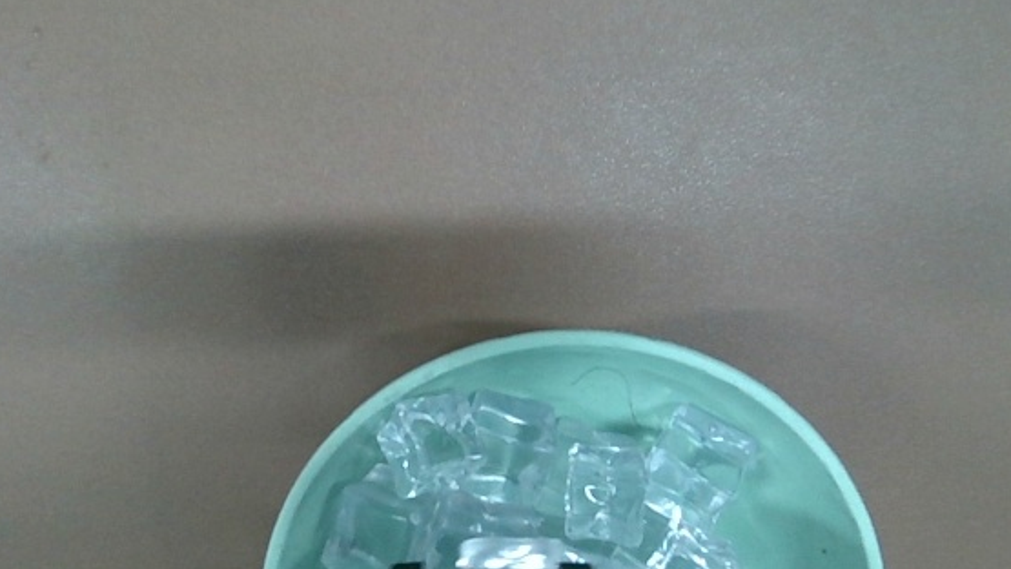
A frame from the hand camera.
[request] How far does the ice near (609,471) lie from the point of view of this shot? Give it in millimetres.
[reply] 181 millimetres
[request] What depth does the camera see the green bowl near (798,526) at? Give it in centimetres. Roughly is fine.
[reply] 17 centimetres
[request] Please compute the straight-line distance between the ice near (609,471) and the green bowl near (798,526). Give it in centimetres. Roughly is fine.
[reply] 5 centimetres
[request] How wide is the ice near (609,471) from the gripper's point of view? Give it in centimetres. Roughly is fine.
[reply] 2 centimetres
